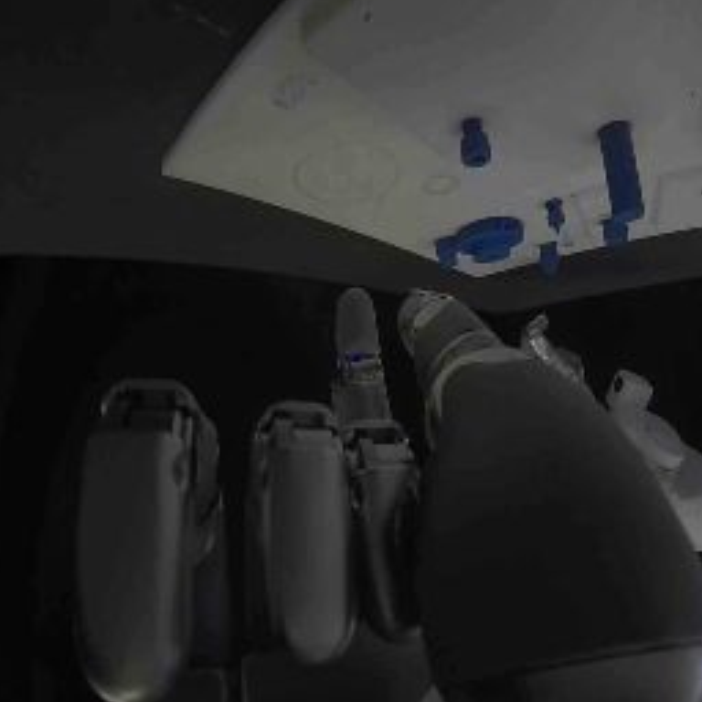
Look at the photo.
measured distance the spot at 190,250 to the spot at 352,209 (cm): 14.0
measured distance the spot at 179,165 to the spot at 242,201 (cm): 6.2
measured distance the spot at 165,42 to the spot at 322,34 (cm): 6.5
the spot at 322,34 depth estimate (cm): 10.0
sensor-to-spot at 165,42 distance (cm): 11.6
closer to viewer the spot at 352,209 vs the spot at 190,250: spot at 352,209
